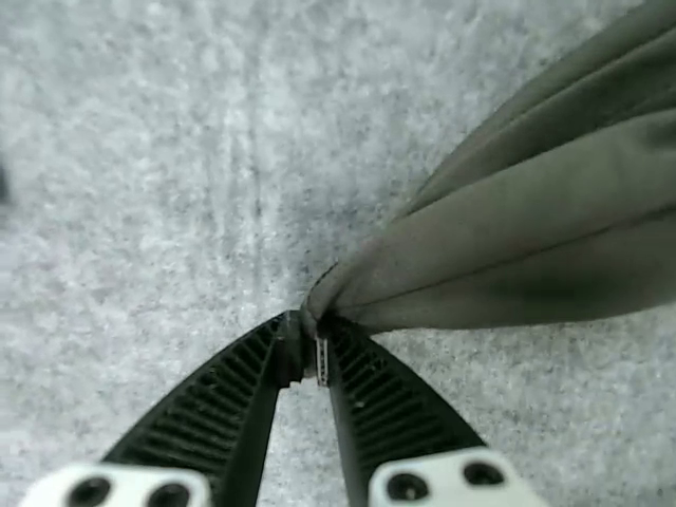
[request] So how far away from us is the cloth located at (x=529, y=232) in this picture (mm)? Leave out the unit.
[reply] 120
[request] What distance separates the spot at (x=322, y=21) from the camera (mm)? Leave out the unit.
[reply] 104
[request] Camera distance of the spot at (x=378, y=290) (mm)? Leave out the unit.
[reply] 128
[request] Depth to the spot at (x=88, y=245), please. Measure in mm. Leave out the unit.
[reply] 126
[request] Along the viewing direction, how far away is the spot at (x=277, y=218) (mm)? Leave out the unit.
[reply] 120
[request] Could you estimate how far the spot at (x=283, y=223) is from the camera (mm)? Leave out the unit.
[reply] 120
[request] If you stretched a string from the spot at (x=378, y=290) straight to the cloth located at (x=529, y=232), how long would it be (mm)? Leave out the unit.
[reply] 40
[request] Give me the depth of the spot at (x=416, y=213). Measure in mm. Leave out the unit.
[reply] 117
